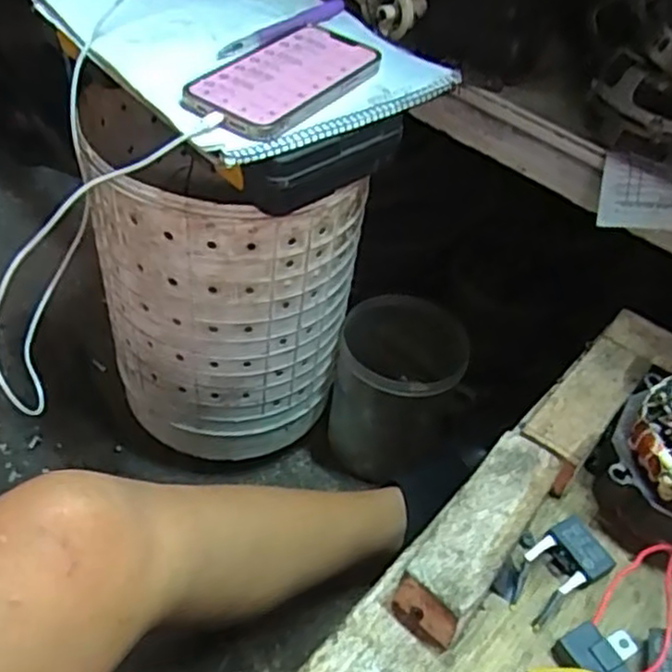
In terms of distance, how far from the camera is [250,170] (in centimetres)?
49.5

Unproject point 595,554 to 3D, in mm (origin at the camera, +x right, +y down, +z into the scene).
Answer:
(149, 125, 401)

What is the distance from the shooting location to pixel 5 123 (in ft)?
3.750

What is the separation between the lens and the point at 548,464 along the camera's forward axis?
0.416 metres

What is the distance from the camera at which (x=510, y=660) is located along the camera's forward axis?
1.209 ft

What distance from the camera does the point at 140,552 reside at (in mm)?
422

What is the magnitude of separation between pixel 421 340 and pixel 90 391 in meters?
0.411

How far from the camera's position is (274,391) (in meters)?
0.712

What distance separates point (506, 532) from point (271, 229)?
29.0cm

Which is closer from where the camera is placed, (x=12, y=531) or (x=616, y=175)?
(x=12, y=531)

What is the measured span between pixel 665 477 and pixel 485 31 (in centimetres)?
42.0

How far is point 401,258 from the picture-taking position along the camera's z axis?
820 mm

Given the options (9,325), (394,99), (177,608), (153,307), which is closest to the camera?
(177,608)

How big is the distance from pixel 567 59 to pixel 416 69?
0.169 metres

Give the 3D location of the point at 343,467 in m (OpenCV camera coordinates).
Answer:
(0.009, 0.157, 0.843)

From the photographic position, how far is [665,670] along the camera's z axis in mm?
353

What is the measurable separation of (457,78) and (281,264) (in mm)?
206

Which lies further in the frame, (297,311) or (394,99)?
(297,311)

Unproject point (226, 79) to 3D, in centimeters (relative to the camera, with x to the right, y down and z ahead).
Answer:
(-8.0, -18.7, 51.8)

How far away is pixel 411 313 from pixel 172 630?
40.8 cm

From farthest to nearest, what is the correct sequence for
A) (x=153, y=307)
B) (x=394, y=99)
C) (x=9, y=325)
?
(x=9, y=325)
(x=153, y=307)
(x=394, y=99)

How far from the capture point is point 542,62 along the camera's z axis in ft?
2.084

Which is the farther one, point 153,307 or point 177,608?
point 153,307
